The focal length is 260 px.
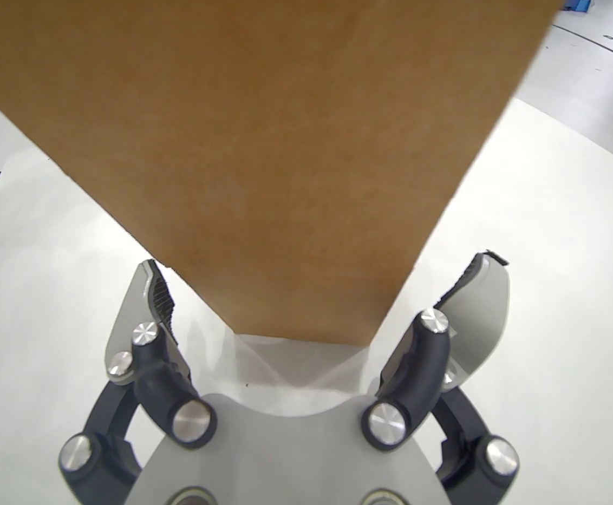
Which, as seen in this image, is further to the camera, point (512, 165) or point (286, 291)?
point (512, 165)

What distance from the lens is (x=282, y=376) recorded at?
146 mm

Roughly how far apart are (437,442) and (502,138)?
27.6 cm

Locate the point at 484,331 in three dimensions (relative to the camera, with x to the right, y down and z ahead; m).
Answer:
(0.054, 0.024, 0.079)

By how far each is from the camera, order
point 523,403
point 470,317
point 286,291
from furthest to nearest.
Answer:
point 523,403, point 286,291, point 470,317

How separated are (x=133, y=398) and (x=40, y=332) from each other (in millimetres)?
160

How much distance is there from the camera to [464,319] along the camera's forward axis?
0.08 meters

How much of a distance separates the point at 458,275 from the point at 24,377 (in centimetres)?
29.2

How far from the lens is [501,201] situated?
0.681ft

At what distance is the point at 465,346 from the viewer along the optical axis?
79 millimetres

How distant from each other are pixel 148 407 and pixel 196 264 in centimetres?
4.5

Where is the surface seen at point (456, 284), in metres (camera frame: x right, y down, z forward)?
(0.049, 0.011, 0.086)

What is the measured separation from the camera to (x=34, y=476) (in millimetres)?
121

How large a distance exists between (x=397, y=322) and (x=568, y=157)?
0.25 metres

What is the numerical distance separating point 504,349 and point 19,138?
58.7 centimetres

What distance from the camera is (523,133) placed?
25.4 centimetres

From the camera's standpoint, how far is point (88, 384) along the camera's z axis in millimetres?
148

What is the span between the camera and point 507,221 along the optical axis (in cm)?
19.6

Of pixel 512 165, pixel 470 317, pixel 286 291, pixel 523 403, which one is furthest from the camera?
pixel 512 165

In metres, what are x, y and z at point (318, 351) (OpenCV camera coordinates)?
(0.006, 0.058, 0.152)

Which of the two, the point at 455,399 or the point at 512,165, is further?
the point at 512,165

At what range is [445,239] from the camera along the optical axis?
191 millimetres

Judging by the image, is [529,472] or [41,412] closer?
[529,472]
